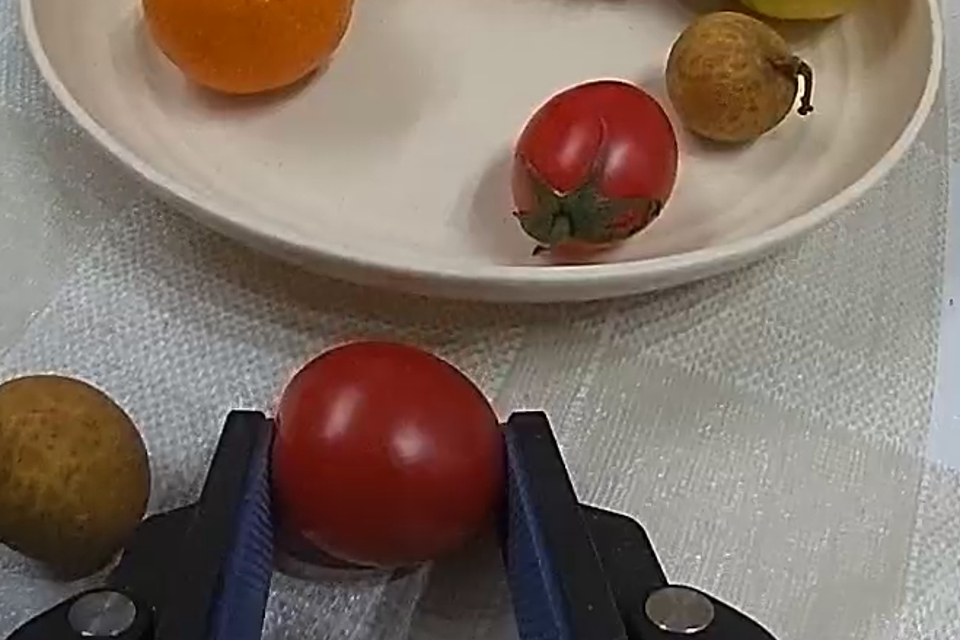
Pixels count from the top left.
Operator: Turn the picture upside down. Is the brown round fruit at 53,474 now to the right or left of the red tomato at 388,452?
Robot: Right
Operator: Always grabbing the rightmost remaining item in view, which of the small brown fruit at 730,76 or the brown round fruit at 53,474 gets picked second?
Robot: The brown round fruit
Operator: In standard image pixel coordinates, would the check x(the red tomato at 388,452) > x(the small brown fruit at 730,76) pass?
Robot: No
